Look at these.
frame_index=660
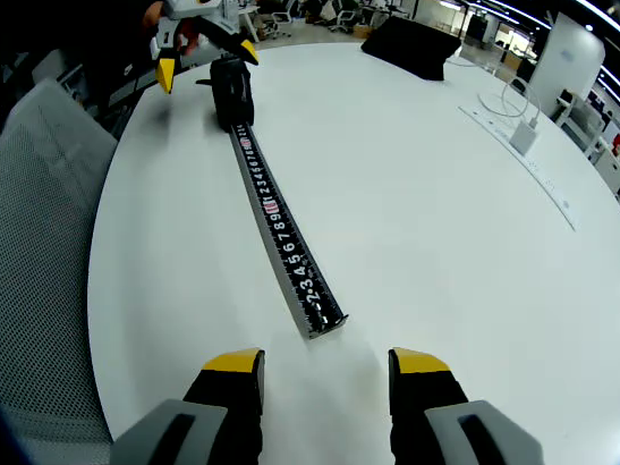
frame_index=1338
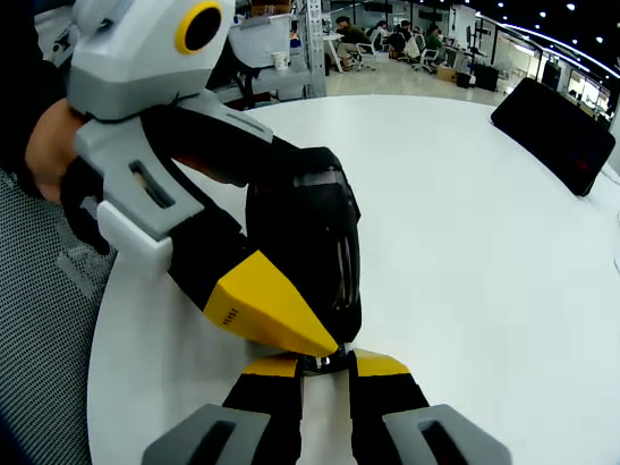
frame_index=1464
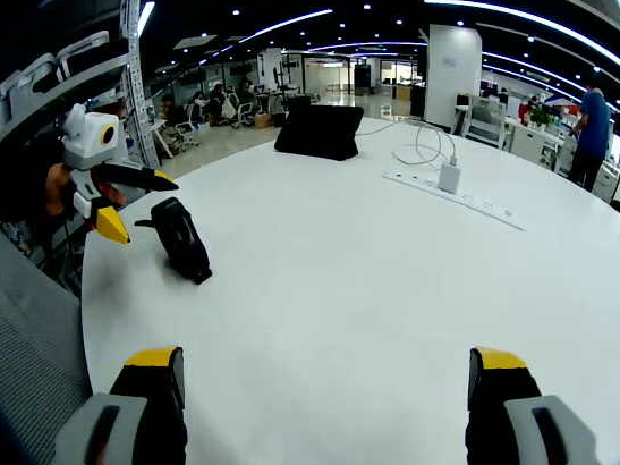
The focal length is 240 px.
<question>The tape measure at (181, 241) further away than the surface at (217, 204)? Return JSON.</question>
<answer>{"estimate": false}</answer>
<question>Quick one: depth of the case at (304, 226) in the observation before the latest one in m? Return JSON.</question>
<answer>{"estimate_m": 0.082}</answer>
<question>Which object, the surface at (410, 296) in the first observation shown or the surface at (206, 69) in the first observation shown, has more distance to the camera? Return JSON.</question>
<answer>{"estimate": "surface at (206, 69) in the first observation shown"}</answer>
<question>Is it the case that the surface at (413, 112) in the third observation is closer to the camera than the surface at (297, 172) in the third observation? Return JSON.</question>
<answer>{"estimate": false}</answer>
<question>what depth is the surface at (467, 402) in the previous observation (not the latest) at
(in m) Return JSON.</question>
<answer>{"estimate_m": 0.086}</answer>
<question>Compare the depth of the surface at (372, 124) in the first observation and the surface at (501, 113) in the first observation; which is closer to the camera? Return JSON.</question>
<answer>{"estimate": "surface at (372, 124) in the first observation"}</answer>
